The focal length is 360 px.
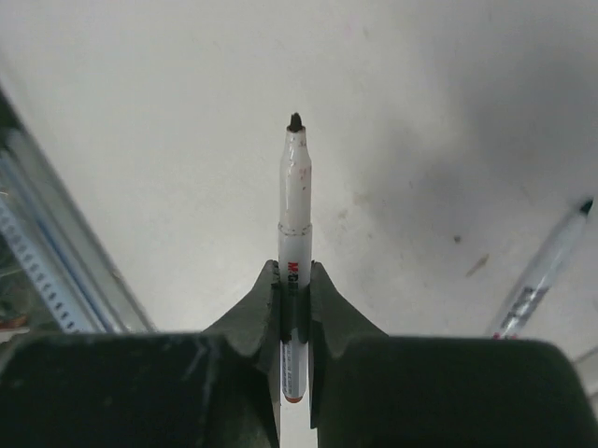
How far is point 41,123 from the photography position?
0.962 ft

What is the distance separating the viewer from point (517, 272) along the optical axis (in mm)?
173

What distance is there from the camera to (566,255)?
0.16 m

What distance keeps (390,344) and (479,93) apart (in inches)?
6.42

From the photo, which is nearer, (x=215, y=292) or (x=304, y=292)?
(x=304, y=292)

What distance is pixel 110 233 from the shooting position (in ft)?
0.95

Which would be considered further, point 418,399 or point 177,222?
point 177,222

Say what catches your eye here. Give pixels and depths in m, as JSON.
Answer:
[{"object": "white pen barrel", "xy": [296, 201], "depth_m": 0.100}]

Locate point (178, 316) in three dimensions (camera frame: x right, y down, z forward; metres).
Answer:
(-0.094, 0.070, 0.279)

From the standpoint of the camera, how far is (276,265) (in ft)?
0.45

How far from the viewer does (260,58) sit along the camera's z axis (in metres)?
0.20

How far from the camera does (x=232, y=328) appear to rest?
81 mm

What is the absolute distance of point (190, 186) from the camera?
0.24 m

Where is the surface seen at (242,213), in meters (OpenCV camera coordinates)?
(-0.037, -0.008, 0.231)

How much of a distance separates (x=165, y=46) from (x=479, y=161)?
0.641 ft

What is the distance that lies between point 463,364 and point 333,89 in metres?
0.18

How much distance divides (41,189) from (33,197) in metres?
0.01

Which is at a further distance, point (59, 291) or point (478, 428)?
point (59, 291)
